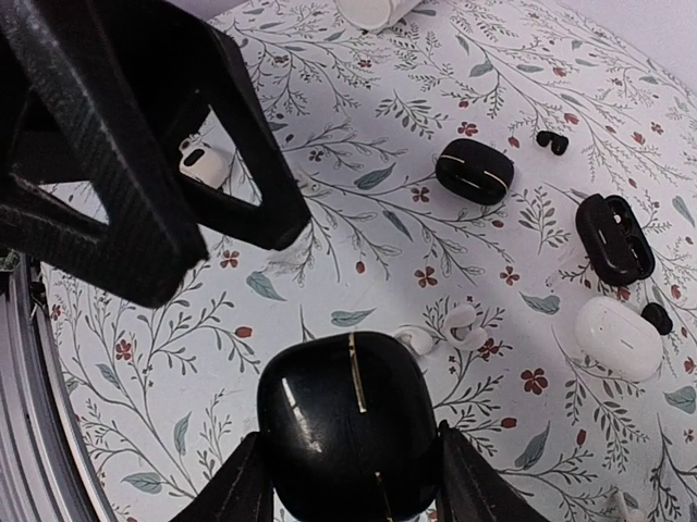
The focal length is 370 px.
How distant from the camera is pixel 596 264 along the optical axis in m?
0.21

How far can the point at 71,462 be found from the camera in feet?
0.65

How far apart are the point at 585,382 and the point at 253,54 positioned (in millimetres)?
428

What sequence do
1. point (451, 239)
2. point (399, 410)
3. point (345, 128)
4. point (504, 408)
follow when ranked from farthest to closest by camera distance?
point (345, 128)
point (451, 239)
point (504, 408)
point (399, 410)

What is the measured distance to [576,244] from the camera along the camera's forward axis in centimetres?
22.7

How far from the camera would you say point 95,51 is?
0.05 m

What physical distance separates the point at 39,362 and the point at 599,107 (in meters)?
0.56

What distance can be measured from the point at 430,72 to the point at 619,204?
0.21 m

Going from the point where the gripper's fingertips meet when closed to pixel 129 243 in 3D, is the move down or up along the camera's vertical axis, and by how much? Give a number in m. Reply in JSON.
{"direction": "up", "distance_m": 0.055}

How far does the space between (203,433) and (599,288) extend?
272 mm

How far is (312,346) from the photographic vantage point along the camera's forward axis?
0.09 meters

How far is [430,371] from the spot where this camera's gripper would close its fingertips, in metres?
0.12

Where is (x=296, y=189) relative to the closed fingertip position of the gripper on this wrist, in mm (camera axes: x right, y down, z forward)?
(-16, -72, 10)

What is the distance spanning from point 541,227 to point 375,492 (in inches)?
8.56

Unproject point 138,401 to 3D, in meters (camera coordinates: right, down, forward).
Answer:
(-0.141, 0.096, 0.209)

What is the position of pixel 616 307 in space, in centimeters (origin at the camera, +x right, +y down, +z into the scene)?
(16.0, 2.9, 18.2)

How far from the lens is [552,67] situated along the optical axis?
0.31 m

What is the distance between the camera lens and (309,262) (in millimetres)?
241

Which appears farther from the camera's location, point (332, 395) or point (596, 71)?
point (596, 71)

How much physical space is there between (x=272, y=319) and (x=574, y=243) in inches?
8.28

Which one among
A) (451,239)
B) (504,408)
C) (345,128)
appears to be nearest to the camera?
(504,408)

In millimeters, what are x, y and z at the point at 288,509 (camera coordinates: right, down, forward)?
(-16, 66, 81)

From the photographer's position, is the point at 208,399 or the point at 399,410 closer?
the point at 399,410

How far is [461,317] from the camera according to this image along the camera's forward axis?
20.6 centimetres

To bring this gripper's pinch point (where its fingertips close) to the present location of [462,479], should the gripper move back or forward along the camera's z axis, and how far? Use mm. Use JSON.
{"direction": "back", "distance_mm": 20}

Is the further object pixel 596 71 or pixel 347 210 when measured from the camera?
pixel 596 71

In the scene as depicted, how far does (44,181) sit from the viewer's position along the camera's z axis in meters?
0.09
